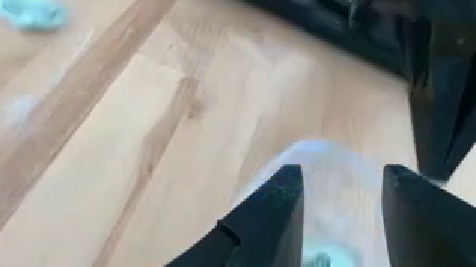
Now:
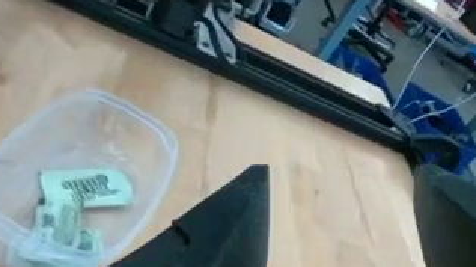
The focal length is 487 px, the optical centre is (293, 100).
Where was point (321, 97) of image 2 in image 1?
out of view
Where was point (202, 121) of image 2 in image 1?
hidden
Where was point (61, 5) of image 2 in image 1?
[255, 6]
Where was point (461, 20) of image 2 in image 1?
out of view
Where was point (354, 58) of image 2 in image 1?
out of view
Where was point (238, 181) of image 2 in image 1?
on the gripper
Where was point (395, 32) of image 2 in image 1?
out of view
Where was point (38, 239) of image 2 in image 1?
out of view
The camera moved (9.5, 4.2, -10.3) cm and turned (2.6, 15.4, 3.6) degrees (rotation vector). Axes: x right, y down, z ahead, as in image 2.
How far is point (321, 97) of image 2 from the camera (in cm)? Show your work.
Match in image 1: out of view, so can't triangulate
Estimated depth ≈ 64.9 cm
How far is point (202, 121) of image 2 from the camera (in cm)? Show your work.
Match in image 1: hidden, so can't triangulate
Estimated depth ≈ 49.3 cm
